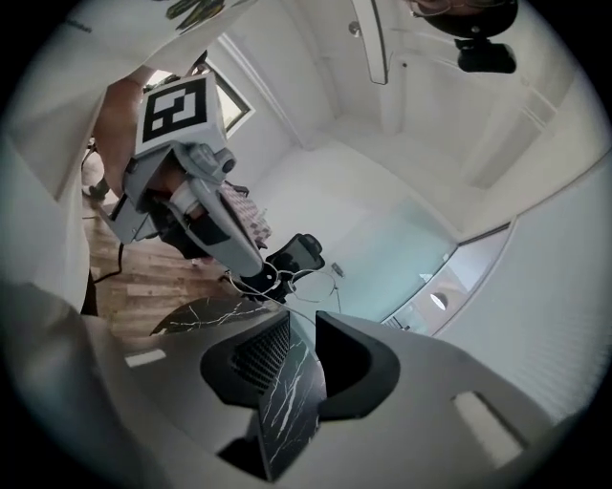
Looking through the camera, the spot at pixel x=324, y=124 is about 2409 millimeters away.
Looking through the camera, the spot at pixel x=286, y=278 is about 1704 millimeters away.
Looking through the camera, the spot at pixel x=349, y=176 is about 1996 millimeters away.
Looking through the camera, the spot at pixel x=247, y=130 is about 1917 millimeters away.
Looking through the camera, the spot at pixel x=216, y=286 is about 1399 millimeters away.
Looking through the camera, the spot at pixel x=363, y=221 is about 1792 millimeters away.
